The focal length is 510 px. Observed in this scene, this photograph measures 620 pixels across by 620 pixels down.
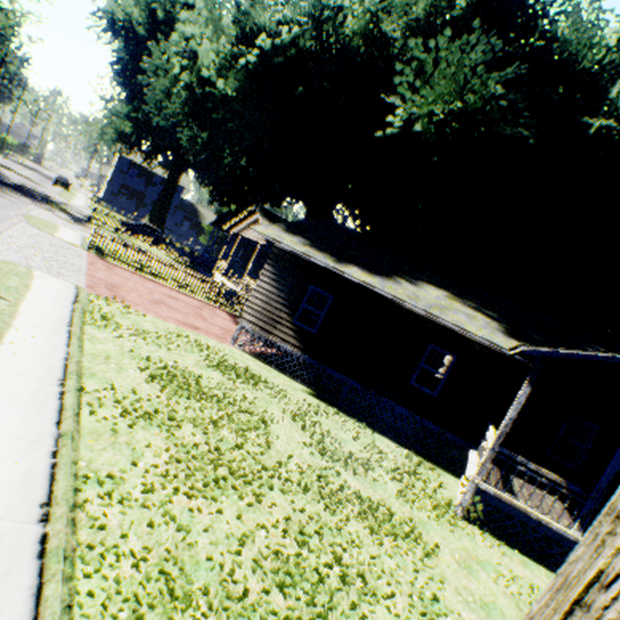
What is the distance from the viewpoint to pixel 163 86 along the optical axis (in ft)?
104

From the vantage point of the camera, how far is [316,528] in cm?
831

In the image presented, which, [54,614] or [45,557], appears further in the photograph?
[45,557]

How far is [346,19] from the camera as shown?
22.1 m

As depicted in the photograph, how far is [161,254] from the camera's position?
46263mm

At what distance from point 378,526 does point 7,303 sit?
9.76 metres

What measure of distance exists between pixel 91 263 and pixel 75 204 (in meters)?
35.0

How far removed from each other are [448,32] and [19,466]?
64.1 ft

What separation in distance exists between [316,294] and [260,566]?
805 inches

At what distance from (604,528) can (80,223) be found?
1623 inches

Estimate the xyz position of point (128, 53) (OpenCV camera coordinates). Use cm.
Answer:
(-1771, -2466, 5205)

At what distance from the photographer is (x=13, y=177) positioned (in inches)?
1999

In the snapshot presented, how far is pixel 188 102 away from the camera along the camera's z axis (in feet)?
90.2

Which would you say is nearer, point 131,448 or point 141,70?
point 131,448

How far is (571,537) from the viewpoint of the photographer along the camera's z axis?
37.9ft

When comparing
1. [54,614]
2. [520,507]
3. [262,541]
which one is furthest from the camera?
[520,507]

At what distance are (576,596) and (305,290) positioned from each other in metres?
18.1

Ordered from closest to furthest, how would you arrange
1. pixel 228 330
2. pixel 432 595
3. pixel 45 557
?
pixel 45 557
pixel 432 595
pixel 228 330

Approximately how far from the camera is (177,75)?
30378mm

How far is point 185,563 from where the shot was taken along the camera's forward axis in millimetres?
5863

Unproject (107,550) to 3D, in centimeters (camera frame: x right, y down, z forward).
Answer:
(-226, 269, 544)

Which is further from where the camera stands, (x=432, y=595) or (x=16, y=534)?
(x=432, y=595)

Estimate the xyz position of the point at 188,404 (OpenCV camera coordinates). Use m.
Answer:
(-2.75, 2.17, 11.37)
